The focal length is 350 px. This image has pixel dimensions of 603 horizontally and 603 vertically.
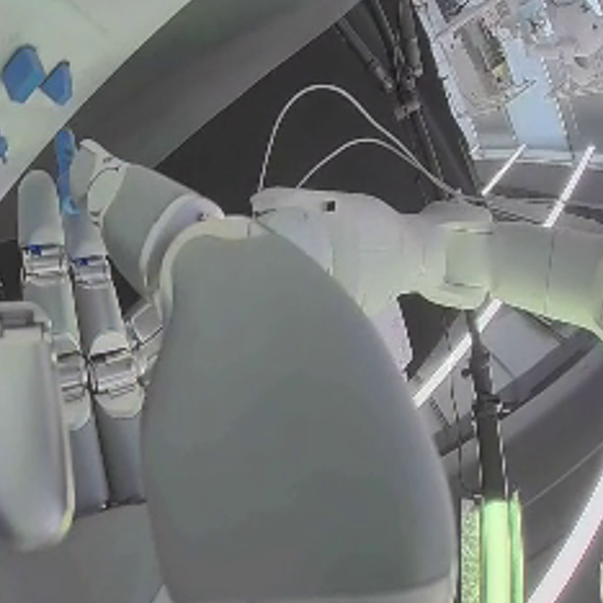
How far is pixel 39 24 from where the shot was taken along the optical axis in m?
0.125

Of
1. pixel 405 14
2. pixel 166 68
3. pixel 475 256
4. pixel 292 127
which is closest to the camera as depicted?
pixel 166 68

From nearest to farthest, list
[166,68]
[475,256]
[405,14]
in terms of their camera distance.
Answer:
[166,68], [475,256], [405,14]

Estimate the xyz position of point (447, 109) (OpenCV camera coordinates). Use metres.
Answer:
(0.692, -0.657, 1.476)

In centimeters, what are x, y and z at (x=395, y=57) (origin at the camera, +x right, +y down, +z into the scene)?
(21.9, -38.7, 66.7)

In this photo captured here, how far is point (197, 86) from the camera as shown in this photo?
16.76 inches

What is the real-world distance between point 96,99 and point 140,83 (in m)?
0.057

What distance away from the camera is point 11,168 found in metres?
0.224

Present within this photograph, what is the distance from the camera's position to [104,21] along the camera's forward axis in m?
0.169

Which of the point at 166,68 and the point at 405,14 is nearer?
the point at 166,68

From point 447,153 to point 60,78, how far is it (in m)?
1.562

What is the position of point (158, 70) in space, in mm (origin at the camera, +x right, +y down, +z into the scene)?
(-133, -192, 304)

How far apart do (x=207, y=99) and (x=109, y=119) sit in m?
0.225

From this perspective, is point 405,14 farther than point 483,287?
Yes

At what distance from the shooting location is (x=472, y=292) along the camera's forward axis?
47.4 cm

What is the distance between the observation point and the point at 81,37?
16.3 centimetres

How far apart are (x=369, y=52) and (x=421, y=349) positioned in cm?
103.9

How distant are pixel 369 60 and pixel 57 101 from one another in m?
0.643

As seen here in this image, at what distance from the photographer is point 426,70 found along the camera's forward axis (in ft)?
4.549

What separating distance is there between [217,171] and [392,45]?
0.434 m

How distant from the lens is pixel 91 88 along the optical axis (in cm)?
23.0

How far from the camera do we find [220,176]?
68.9 cm

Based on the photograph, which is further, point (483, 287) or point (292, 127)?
point (292, 127)
